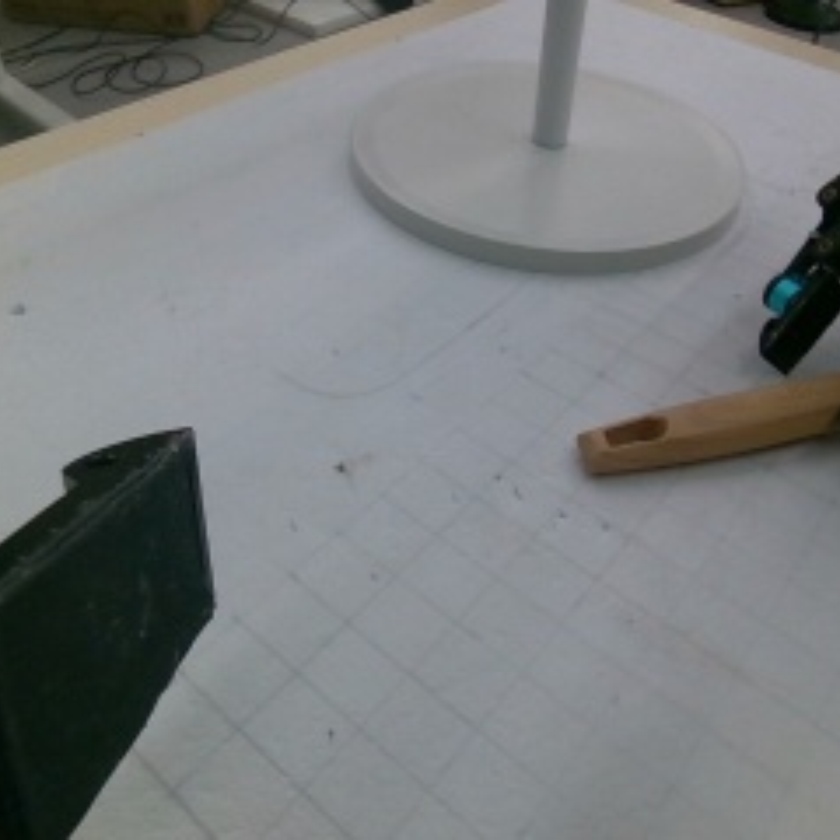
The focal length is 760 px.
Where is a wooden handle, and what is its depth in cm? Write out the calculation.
Position in the image: (733, 425)
Endpoints: (725, 398), (736, 453)
Apparent size = sqrt((736 - 725)^2 + (453 - 398)^2) = 56 px
Physical size ≈ 2.0 cm
Depth = focal length * physical size / apparent size = 760 * 2.0 / 56 = 27.1 cm
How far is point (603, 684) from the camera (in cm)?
20.9
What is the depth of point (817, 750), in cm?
20.1
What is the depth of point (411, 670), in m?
0.208
